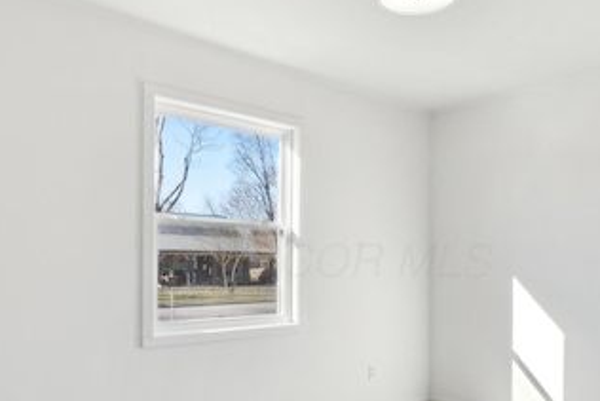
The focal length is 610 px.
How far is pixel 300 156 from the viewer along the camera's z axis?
440 cm

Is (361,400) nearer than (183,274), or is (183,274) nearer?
(183,274)

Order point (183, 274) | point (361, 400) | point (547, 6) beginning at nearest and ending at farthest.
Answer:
1. point (547, 6)
2. point (183, 274)
3. point (361, 400)

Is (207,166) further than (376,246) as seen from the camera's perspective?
No

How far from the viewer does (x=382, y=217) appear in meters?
4.88

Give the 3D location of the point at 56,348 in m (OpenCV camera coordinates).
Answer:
(-1.23, 0.77, 3.23)

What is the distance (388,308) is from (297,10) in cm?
250

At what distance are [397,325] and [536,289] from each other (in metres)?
1.18

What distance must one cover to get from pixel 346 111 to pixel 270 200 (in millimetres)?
956

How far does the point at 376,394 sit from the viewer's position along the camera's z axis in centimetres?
473

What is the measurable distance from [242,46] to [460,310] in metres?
2.68

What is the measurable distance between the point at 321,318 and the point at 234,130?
146cm

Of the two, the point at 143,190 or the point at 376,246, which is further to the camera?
the point at 376,246

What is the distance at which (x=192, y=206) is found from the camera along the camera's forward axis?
3.96 meters

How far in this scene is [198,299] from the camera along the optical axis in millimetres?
3941

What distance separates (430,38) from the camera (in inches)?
145

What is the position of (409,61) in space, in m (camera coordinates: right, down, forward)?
(0.74, -0.91, 4.10)

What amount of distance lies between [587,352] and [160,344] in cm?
282

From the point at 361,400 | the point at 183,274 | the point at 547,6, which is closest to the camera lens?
the point at 547,6

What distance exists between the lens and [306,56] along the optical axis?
4.10 m

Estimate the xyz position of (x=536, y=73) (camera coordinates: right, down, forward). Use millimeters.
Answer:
(1666, -887, 4222)

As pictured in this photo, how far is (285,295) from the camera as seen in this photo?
4.35 metres

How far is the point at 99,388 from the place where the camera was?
3359 mm
